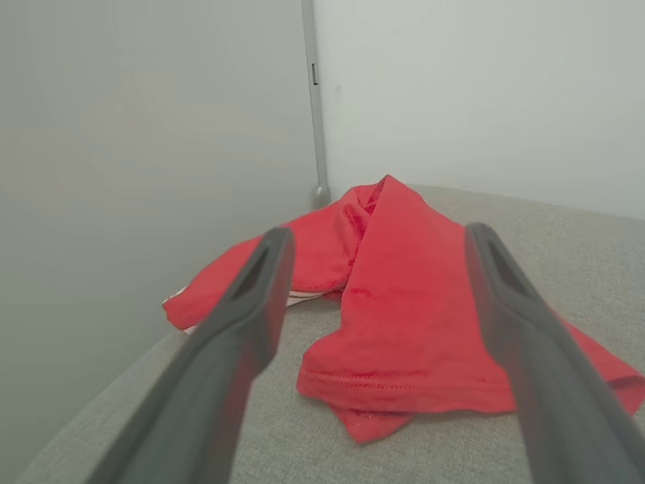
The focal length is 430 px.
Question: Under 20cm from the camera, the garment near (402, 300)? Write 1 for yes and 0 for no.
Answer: 0

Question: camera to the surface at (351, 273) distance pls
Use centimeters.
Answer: 29.8cm.

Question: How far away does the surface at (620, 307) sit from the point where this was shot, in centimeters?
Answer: 29.4cm.

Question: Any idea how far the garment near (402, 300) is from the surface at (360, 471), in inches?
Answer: 3.9in.

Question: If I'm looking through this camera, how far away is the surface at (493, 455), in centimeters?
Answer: 22.5cm.

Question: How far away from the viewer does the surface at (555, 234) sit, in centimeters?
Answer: 39.8cm.

